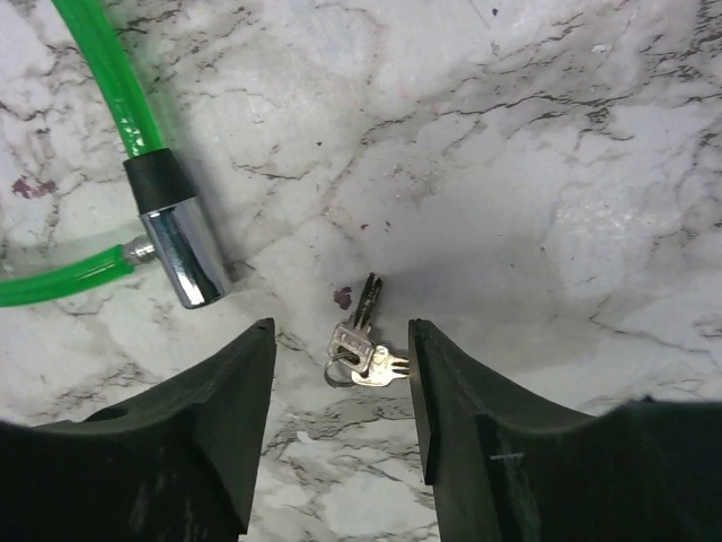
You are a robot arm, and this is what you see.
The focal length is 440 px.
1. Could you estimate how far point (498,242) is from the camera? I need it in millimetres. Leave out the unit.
150
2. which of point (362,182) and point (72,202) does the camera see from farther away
point (72,202)
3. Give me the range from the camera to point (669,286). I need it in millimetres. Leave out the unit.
141
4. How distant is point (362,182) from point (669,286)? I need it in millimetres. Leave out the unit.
106
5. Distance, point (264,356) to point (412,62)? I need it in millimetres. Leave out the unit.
100
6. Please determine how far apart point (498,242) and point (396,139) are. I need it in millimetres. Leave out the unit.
48
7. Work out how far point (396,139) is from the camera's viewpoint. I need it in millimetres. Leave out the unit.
146
